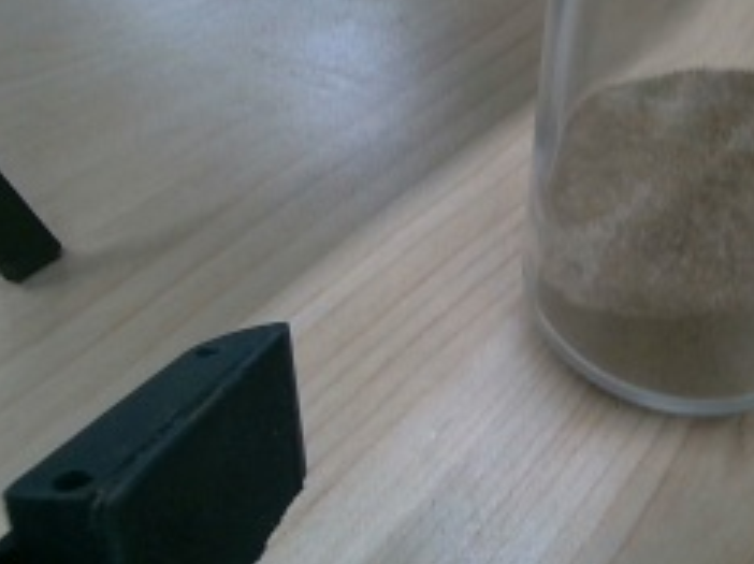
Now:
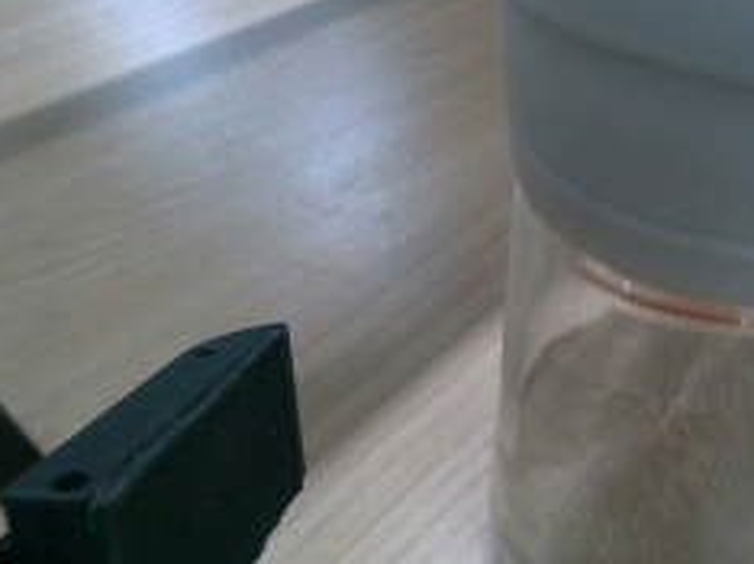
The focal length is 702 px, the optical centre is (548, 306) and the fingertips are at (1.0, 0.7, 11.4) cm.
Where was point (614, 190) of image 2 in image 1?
out of view
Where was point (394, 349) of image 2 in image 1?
[414, 143]
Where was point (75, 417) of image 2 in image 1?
[81, 208]
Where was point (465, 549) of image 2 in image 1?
[497, 323]
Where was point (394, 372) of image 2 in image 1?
[415, 163]
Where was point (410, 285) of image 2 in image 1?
[430, 84]
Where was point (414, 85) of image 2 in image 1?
out of view
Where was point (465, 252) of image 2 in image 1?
[489, 53]
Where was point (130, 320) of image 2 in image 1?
[132, 118]
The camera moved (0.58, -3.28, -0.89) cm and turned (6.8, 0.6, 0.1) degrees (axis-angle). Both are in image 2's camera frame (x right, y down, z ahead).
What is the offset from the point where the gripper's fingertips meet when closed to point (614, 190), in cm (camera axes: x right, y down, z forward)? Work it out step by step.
In image 1: out of view, so can't triangulate
Depth ≈ 7.9 cm
Right of the camera = (x − centre x) × depth / focal length = (614 − 548) × 7.9 / 702 = 0.7 cm
Down from the camera = (y − centre y) × depth / focal length = (190 − 306) × 7.9 / 702 = -1.3 cm
Offset = (right, down, depth) − fingertips = (0.7, -1.3, 7.9) − (1.0, 0.7, 11.4) = (-0.3, -2.0, -3.5) cm
Between the fingers? no
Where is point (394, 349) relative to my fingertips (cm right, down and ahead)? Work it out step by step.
In image 1: (414, 143)
Lens distortion: small
With the camera's turn undone = (414, 143) rotated by (-6.8, -0.6, -0.1) degrees = (409, 229)
Disparity in y = 229 − 349 = -120 px
Pixels from centre = 229 − 306 = -77 px
Depth = (focal length × move down − pixels from centre × move ahead) / disparity = (702 × (-3.28) − (-77) × (-0.89)) / (-120) = (-2302.56 − 68.53) / (-120) = -2371.09 / (-120) = 19.8 cm
Right of the camera = (x − centre x) × depth / focal length = (394 − 548) × 19.8 / 702 = -4.3 cm
Down from the camera = (y − centre y) × depth / focal length = (349 − 306) × 19.8 / 702 = 1.2 cm
Offset = (right, down, depth) − fingertips = (-4.3, 1.2, 19.8) − (1.0, 0.7, 11.4) = (-5.3, 0.5, 8.4) cm
Between the fingers? no
